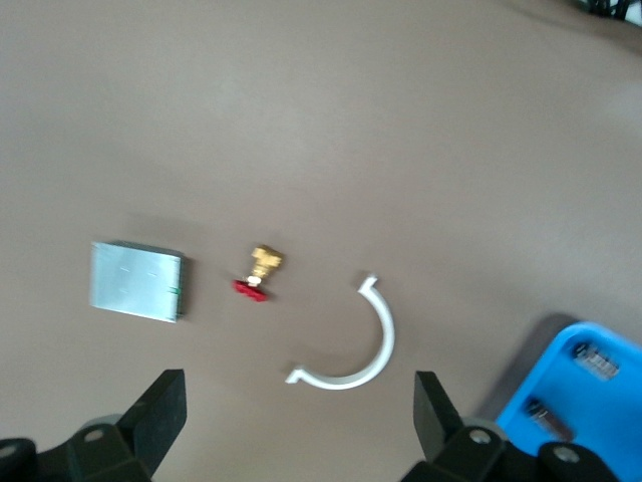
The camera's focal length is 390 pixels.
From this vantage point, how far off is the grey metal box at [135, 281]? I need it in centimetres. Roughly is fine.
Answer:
It's roughly 56 centimetres from the lens.
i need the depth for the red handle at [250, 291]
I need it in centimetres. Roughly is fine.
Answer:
Approximately 53 centimetres.
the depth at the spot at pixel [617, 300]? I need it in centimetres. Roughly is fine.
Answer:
It's 51 centimetres away.
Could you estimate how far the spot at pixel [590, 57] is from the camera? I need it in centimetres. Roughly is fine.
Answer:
The depth is 47 centimetres.
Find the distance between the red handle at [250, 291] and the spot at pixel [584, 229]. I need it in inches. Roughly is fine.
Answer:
About 18 inches.
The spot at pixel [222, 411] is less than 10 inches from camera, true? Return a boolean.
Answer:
False
